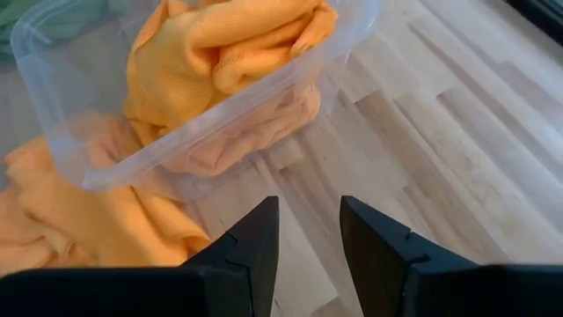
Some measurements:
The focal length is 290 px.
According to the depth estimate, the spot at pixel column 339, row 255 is 0.293 meters from the camera.
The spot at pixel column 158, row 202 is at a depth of 0.258 meters.
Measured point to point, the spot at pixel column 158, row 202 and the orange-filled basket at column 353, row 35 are 0.215 meters apart.
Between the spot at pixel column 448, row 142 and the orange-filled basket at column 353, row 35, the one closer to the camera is the orange-filled basket at column 353, row 35.
